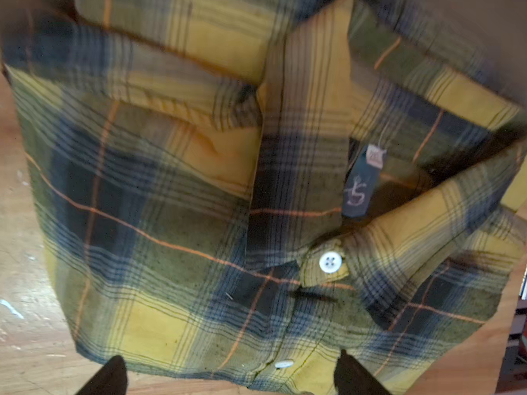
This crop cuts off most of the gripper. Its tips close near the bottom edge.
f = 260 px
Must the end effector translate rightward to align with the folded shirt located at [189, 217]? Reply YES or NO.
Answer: NO
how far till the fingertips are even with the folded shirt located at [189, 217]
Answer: 6.4cm
